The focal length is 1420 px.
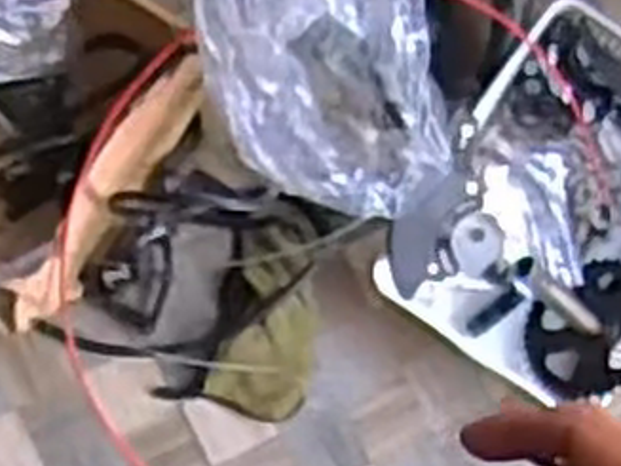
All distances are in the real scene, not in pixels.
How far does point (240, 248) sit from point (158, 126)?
0.457 feet

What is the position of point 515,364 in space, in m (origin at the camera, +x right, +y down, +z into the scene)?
(0.195, 0.125, 1.343)

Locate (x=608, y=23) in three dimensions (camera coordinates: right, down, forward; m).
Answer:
(0.279, -0.197, 1.320)

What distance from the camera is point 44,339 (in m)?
1.340

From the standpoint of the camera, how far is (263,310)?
1.340m

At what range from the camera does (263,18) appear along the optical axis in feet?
3.773

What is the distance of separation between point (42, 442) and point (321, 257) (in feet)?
1.025

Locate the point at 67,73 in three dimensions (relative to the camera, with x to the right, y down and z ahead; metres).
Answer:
(-0.217, -0.143, 1.337)

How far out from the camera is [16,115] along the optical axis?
1324 mm

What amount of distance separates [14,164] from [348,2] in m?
0.361

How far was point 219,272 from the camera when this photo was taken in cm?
137.3

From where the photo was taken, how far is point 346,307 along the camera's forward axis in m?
1.347

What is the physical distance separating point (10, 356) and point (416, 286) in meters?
0.385

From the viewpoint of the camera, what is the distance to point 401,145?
1.219 metres

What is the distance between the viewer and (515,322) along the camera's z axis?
4.397ft

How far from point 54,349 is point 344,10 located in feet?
1.412

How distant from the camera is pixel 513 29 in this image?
130.0cm

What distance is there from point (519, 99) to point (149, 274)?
38.4 cm
